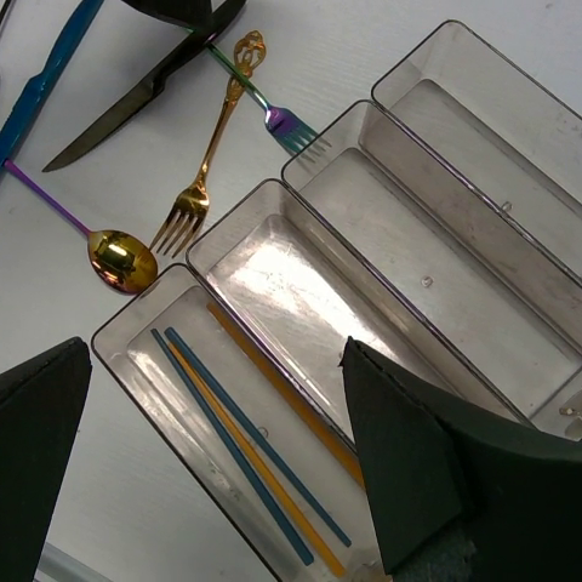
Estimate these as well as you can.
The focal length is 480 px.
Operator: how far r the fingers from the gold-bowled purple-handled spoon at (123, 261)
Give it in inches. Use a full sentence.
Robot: Measured from the fingertips, the gold-bowled purple-handled spoon at (123, 261) is 8.6 in away.
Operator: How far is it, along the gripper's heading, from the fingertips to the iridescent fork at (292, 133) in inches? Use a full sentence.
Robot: The fingertips would draw level with the iridescent fork at (292, 133) after a forward move of 9.7 in.
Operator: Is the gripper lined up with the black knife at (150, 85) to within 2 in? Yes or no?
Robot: no
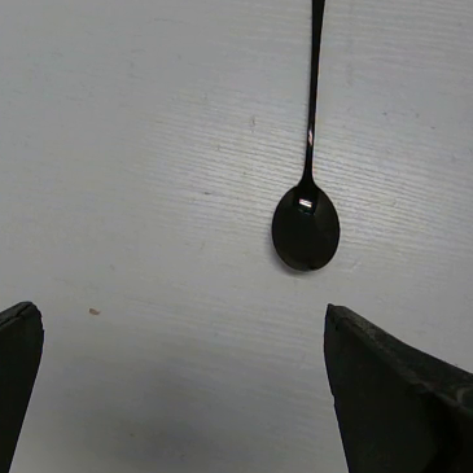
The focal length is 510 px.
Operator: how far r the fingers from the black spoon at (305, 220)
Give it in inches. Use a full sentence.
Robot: Measured from the fingertips, the black spoon at (305, 220) is 6.3 in away.
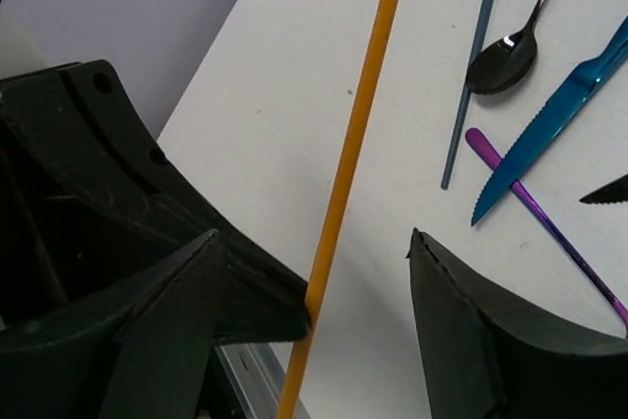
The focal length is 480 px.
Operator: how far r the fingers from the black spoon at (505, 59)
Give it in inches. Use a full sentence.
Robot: Measured from the fingertips, the black spoon at (505, 59) is 8.7 in away.
